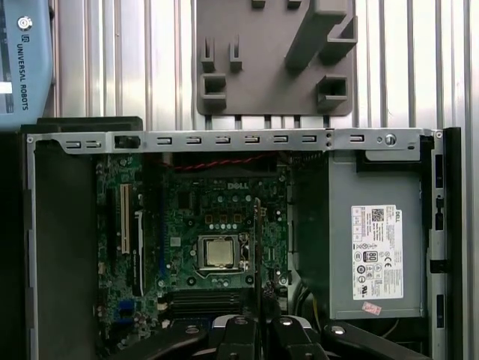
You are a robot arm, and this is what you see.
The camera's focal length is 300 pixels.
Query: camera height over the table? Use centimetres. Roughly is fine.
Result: 39
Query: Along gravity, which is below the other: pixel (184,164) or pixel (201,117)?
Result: pixel (201,117)
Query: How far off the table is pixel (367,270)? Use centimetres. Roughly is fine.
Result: 15
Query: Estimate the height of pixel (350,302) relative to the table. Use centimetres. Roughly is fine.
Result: 15
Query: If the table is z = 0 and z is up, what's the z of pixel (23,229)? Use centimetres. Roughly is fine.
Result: 16
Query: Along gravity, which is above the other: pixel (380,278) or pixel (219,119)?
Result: pixel (380,278)
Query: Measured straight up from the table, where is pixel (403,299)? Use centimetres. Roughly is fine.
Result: 15
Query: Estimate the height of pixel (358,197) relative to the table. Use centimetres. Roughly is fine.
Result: 15
